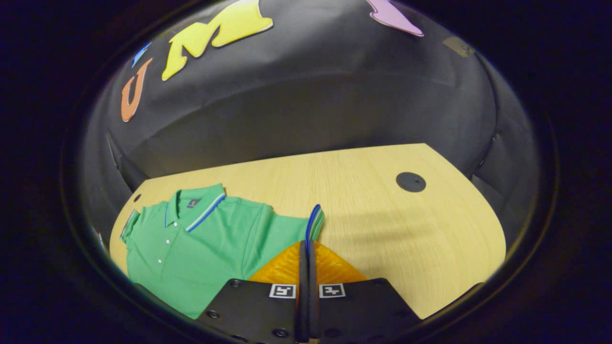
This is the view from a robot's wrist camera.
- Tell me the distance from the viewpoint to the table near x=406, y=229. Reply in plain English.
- From the lens, the table near x=406, y=229 is about 15.2 cm away.
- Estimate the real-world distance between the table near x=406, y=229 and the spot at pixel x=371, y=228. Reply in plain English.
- Measured point to point, the table near x=406, y=229 and the spot at pixel x=371, y=228 are 4.8 cm apart.
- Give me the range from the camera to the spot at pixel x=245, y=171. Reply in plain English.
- The distance between the lens and the spot at pixel x=245, y=171 is 33.0 cm.
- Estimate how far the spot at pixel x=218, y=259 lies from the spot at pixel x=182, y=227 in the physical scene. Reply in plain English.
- The 3D distance between the spot at pixel x=182, y=227 and the spot at pixel x=218, y=259 comes to 12.1 cm.
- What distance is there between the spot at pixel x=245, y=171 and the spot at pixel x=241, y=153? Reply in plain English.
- The spot at pixel x=241, y=153 lies at a distance from the spot at pixel x=245, y=171 of about 6.7 cm.
